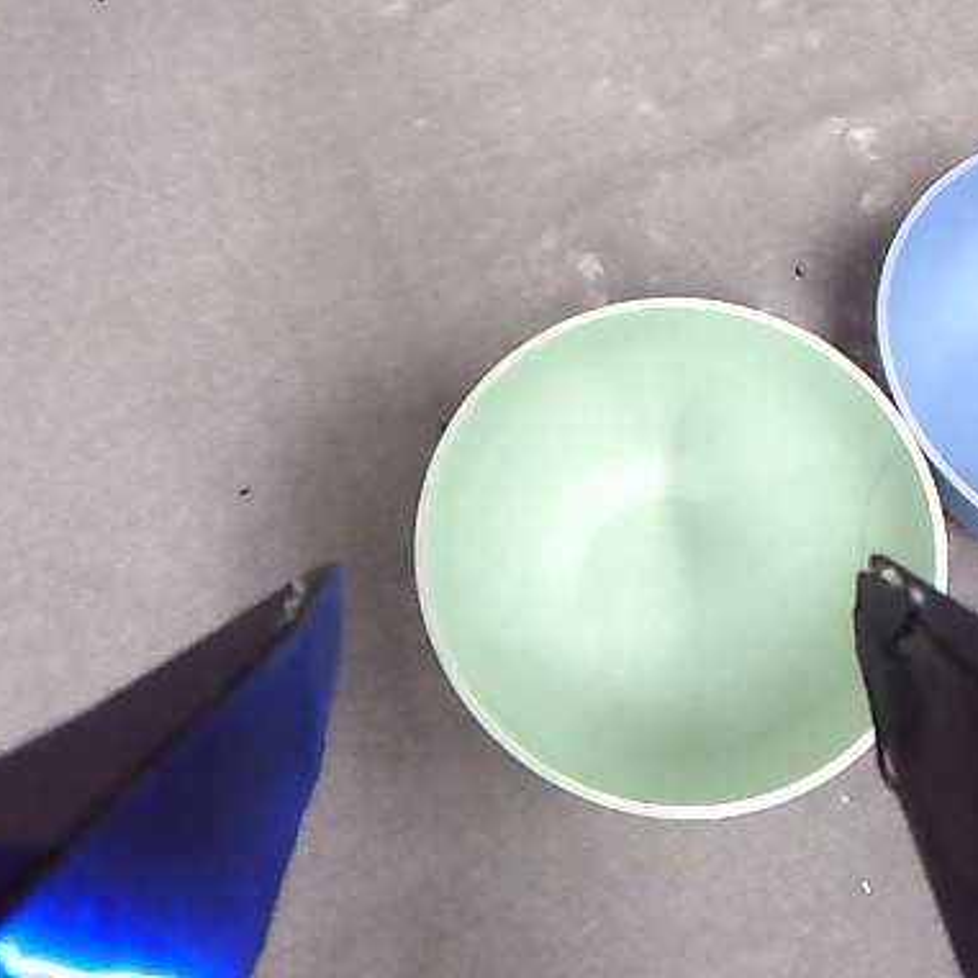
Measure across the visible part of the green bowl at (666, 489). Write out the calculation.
Real span ≈ 15.0 cm
Edges: (567, 787), (778, 321)
Span in the image = sqrt((778 - 567)^2 + (787 - 321)^2) = 512 px
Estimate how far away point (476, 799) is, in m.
0.37
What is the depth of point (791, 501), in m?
0.39
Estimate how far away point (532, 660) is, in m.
0.36
